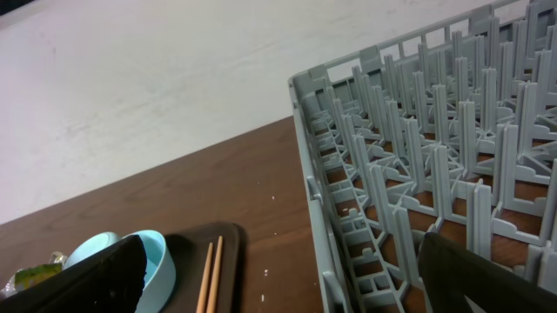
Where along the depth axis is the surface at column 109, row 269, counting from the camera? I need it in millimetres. around 76 millimetres
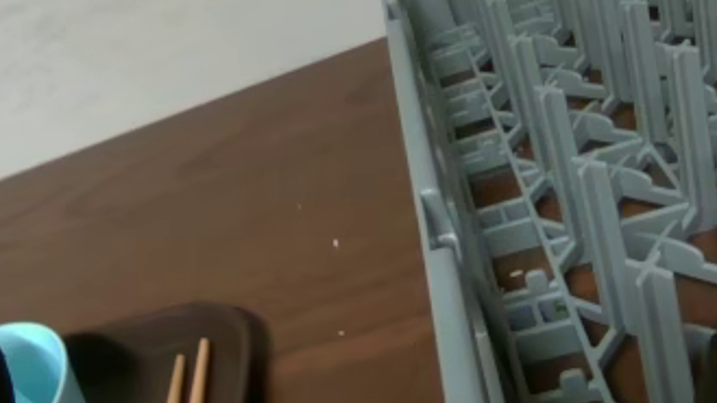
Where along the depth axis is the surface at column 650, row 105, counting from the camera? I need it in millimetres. around 346 millimetres
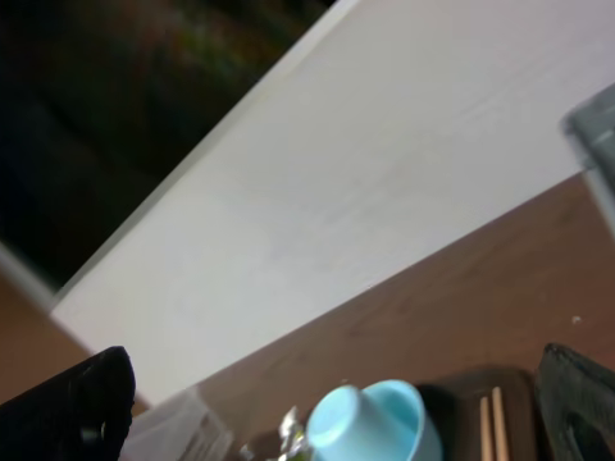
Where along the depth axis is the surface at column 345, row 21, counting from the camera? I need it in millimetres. around 531 millimetres
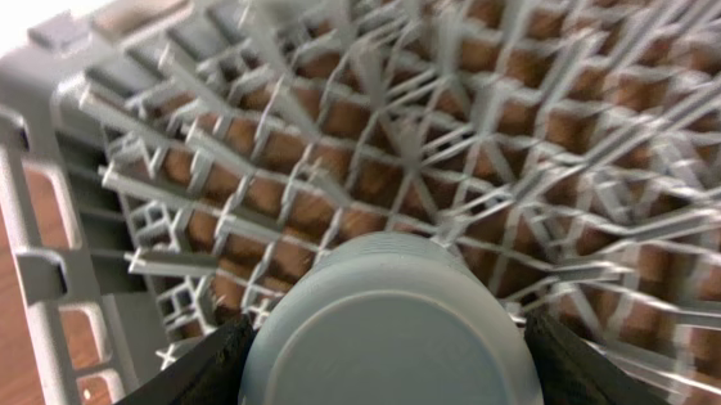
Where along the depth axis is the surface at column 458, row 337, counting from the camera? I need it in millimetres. around 76 millimetres
